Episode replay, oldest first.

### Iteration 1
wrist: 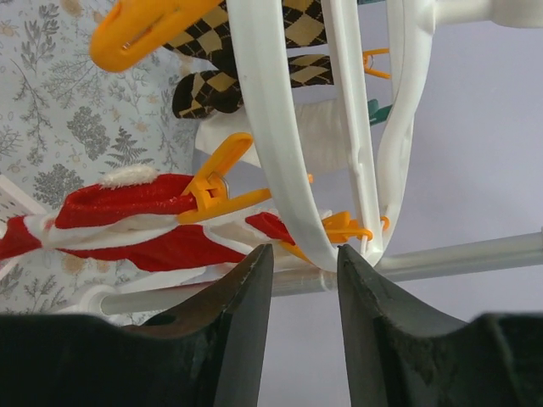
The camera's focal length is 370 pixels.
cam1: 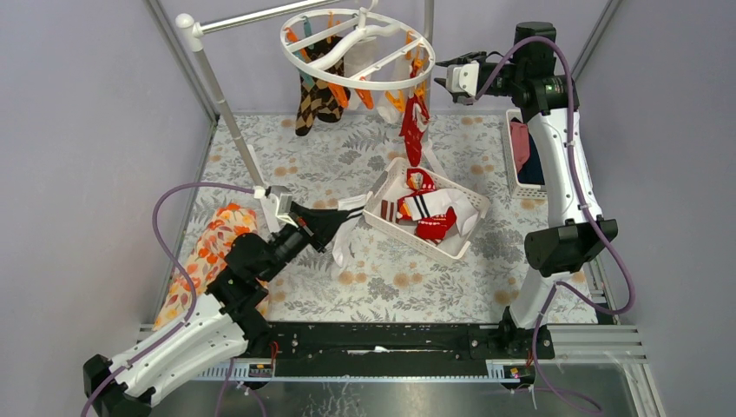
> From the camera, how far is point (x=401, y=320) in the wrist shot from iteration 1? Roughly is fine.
approximately 0.07 m

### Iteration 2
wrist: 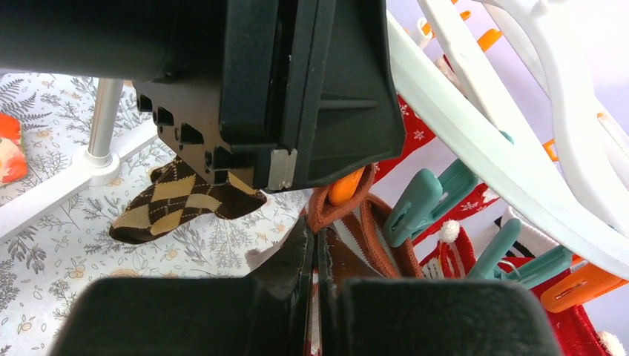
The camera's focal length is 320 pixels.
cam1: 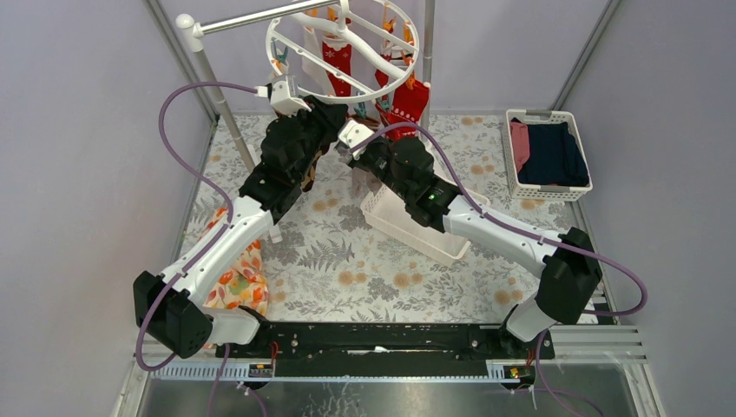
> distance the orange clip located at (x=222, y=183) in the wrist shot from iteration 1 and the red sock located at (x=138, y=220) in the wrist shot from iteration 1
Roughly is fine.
approximately 0.04 m
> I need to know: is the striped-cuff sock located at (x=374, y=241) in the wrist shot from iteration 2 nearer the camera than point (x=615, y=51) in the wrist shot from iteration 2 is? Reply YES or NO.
YES
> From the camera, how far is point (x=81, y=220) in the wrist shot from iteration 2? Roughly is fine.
approximately 0.41 m
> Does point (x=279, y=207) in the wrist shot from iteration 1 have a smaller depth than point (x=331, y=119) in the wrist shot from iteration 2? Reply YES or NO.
NO
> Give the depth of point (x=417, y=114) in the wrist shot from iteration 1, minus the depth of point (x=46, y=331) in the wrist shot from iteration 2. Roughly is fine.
0.14 m
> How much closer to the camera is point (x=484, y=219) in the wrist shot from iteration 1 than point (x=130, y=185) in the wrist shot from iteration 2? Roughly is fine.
0.07 m
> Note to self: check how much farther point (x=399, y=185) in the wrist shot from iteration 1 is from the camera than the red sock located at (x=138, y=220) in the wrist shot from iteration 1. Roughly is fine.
approximately 0.13 m
